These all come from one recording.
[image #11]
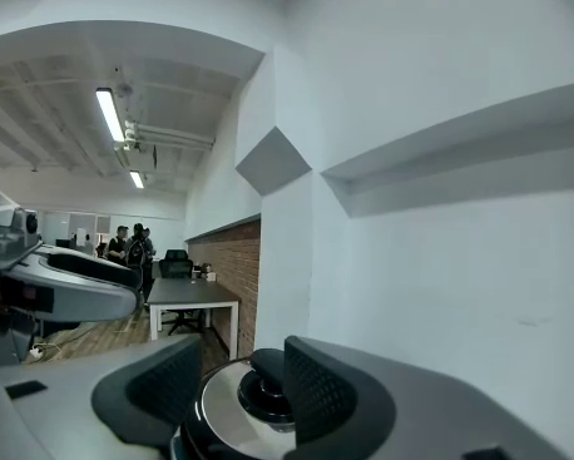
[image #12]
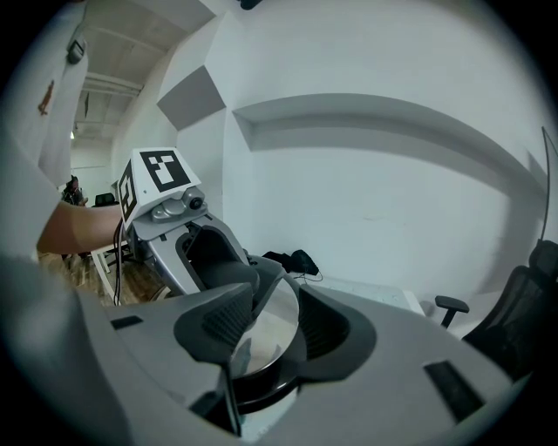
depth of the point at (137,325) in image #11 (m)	1.9
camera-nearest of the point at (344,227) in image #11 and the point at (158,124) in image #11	point at (344,227) in image #11
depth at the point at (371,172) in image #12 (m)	0.5
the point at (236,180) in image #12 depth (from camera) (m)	0.6
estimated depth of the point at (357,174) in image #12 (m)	0.5
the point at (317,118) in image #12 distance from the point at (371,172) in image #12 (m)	0.3
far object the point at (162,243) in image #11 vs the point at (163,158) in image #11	point at (162,243) in image #11
